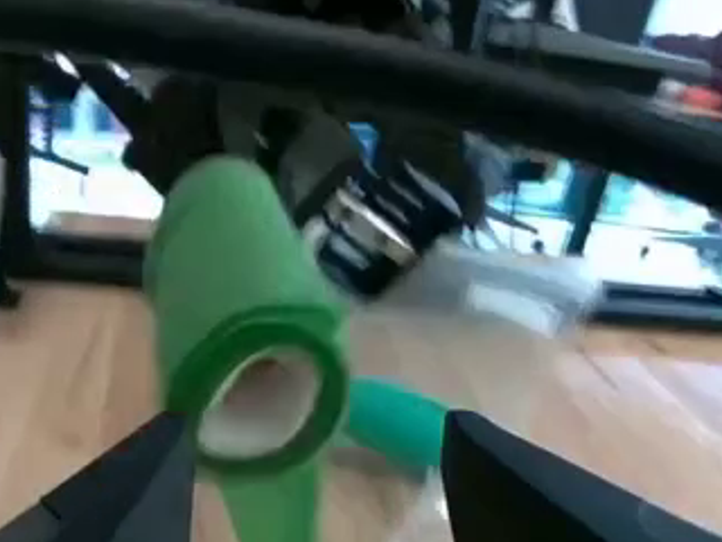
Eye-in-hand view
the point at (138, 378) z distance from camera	479 mm.
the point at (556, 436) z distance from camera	517 mm.
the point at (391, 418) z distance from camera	423 mm.
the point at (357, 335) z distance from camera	604 mm.
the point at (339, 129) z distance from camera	263 mm.
